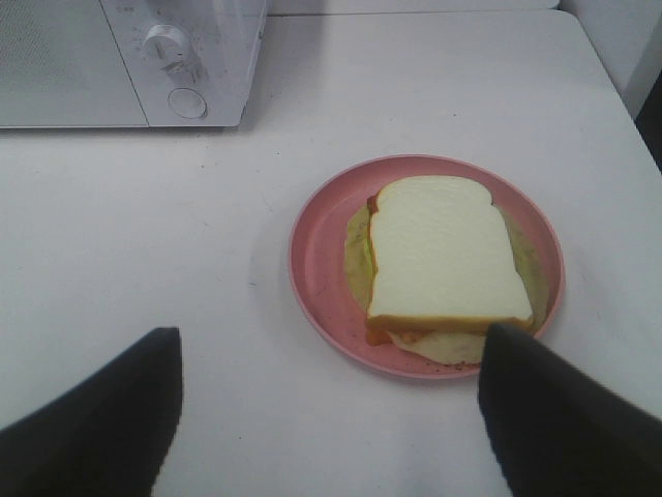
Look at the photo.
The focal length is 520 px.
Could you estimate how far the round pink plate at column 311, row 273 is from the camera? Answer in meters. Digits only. 0.417
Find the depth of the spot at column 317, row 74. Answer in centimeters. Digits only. 60.6
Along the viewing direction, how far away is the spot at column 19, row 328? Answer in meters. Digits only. 0.404
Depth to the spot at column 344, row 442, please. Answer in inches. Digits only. 13.4
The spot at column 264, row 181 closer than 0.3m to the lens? no
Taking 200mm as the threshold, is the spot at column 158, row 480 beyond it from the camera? yes
